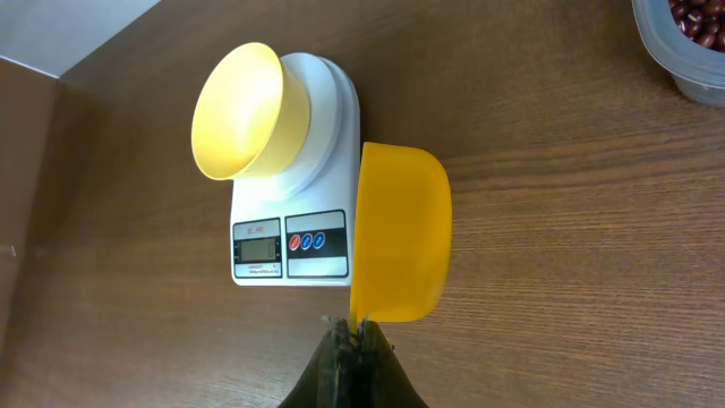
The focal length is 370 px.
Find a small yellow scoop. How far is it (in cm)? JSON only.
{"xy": [403, 219], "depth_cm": 9.7}
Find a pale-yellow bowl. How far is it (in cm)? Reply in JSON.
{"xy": [250, 125], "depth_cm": 35.9}
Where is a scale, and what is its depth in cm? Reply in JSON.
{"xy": [292, 205], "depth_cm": 33.4}
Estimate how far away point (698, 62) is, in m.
0.15
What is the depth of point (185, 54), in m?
0.55
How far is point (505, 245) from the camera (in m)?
0.25
